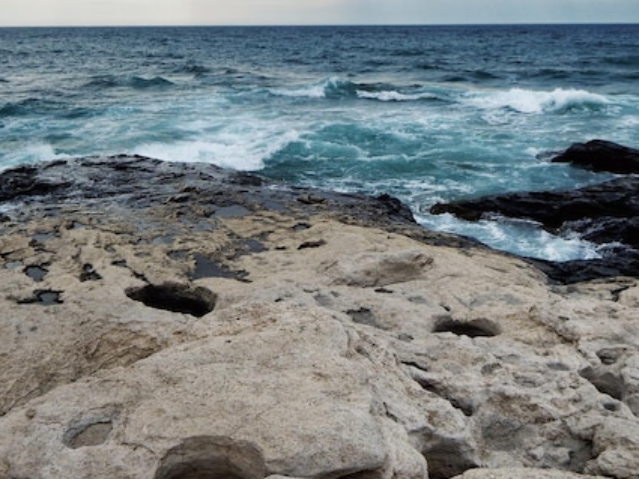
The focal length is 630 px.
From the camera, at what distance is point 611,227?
9.63m

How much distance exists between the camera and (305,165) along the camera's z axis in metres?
15.2

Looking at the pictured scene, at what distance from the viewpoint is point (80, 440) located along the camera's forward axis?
3.42 m

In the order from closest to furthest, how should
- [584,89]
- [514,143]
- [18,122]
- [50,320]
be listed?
[50,320] → [514,143] → [18,122] → [584,89]

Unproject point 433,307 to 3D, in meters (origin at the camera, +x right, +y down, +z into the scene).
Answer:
(0.99, 0.58, 5.44)

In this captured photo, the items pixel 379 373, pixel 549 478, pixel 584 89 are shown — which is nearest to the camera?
pixel 549 478

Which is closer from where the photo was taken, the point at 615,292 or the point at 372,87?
the point at 615,292

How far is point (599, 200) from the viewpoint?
10.8m

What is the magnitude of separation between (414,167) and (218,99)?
13.3m

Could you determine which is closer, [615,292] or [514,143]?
[615,292]

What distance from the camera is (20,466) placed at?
318cm

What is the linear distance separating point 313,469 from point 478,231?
7.86 meters

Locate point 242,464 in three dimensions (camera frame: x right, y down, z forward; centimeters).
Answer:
(-38, 112, 323)

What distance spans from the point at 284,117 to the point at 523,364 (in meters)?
18.2

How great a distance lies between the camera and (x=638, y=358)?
4477 mm

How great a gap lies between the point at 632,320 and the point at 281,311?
2.81 metres

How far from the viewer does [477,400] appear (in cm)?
403

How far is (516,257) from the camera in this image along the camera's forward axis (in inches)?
309

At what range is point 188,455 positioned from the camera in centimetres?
328

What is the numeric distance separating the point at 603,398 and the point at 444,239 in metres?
4.37

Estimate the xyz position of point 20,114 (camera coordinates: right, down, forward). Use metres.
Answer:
(-10.66, -4.48, 22.63)

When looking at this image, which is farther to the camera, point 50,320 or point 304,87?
point 304,87

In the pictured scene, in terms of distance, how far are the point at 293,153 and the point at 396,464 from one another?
44.8 feet
